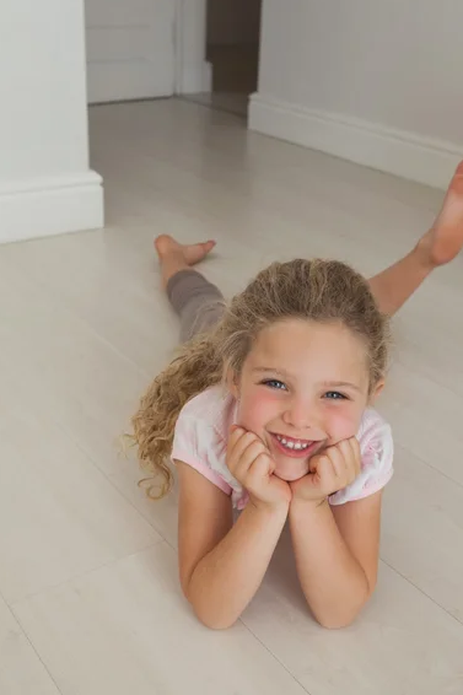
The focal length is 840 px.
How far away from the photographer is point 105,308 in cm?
161

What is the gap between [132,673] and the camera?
2.63ft

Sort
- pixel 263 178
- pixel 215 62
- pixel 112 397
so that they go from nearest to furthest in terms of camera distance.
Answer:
1. pixel 112 397
2. pixel 263 178
3. pixel 215 62

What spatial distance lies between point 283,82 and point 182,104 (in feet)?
2.24

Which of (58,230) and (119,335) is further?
(58,230)

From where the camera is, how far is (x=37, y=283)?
1.72 metres

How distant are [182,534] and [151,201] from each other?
1556 mm

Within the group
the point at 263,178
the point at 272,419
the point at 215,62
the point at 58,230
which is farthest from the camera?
the point at 215,62

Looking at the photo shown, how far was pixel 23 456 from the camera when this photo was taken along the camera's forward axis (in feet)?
3.72

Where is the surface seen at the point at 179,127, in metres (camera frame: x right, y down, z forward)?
(-0.20, -0.85, 3.23)

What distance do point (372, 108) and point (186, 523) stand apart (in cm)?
219

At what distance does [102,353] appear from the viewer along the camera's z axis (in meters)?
1.44

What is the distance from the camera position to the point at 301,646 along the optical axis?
0.84 meters

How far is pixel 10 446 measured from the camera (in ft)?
3.79

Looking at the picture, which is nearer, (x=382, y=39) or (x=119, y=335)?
(x=119, y=335)

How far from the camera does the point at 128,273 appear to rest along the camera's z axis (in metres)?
1.80

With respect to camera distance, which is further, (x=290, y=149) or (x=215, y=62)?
(x=215, y=62)

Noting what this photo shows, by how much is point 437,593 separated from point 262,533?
253 millimetres

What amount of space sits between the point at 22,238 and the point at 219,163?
95cm

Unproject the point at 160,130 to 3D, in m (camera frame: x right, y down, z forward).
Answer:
(-0.27, -0.82, 3.15)

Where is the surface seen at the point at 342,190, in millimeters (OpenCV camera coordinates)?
(331, -469, 2506)

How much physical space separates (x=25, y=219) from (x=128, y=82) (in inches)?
76.9

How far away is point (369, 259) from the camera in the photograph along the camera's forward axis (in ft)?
6.34
